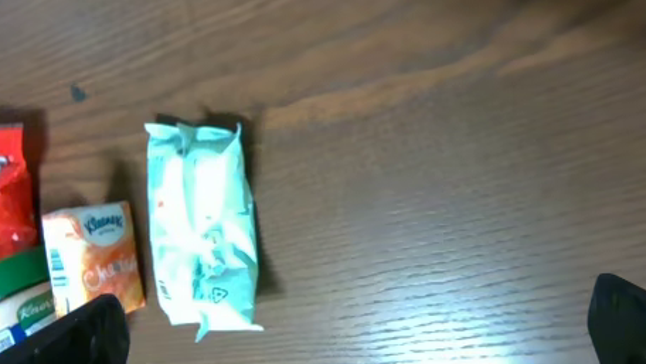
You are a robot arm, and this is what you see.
### How far away does the spot at pixel [507, 289] sit from the point where this was shot? Measure in centimeters.
23.4 cm

### Can you tell me which is farther away, the spot at pixel [394, 98] or the spot at pixel [19, 247]?
the spot at pixel [19, 247]

### How distant is the spot at pixel [191, 26] from the spot at pixel [394, 98]? Measure in centimeters.
14.2 cm

### please estimate depth for the spot at pixel [502, 242]
Measure in centimeters.
23.2 cm

### What depth does the camera see the spot at pixel [199, 114] at? Measure in centimeters.
29.8 cm

### I need to know: is the spot at pixel [40, 344] nearer the camera than the spot at pixel [191, 26] is? Write 1 for yes and 0 for no.
1

